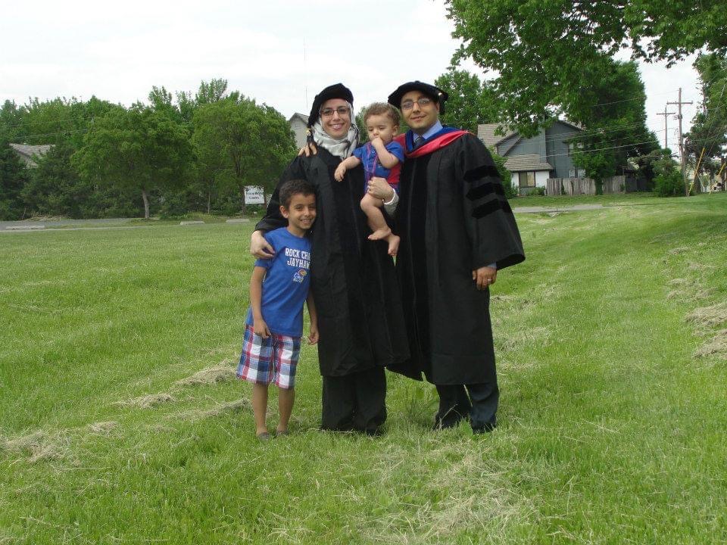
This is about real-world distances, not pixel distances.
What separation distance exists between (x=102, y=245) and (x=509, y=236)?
1847 centimetres

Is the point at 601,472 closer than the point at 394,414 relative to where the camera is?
Yes

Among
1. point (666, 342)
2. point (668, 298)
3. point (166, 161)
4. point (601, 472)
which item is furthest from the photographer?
point (166, 161)

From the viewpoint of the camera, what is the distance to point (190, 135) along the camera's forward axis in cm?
6506

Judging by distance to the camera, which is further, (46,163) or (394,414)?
(46,163)

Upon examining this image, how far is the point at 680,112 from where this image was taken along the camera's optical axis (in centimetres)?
6662

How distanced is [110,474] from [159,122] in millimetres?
51803

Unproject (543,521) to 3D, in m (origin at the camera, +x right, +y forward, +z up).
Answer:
(0.82, 3.26, -1.14)

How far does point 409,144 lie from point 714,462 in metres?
2.70

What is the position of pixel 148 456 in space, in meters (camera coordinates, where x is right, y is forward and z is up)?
(-1.35, 4.50, -1.16)

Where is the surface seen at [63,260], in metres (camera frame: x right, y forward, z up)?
(-6.37, 15.20, 0.27)

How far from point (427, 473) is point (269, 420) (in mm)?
1942

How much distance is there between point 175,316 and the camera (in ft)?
34.5

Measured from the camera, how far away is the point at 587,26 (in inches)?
696

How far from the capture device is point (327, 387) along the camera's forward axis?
5.07m

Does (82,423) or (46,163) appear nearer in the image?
(82,423)

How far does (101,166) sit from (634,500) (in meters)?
52.0

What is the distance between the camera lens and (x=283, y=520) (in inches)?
141

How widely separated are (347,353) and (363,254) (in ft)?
2.20

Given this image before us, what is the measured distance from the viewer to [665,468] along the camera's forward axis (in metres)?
3.67

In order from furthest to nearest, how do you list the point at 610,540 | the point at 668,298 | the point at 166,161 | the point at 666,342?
1. the point at 166,161
2. the point at 668,298
3. the point at 666,342
4. the point at 610,540

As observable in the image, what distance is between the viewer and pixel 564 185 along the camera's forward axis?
6412 cm

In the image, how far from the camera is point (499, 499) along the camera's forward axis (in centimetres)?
347
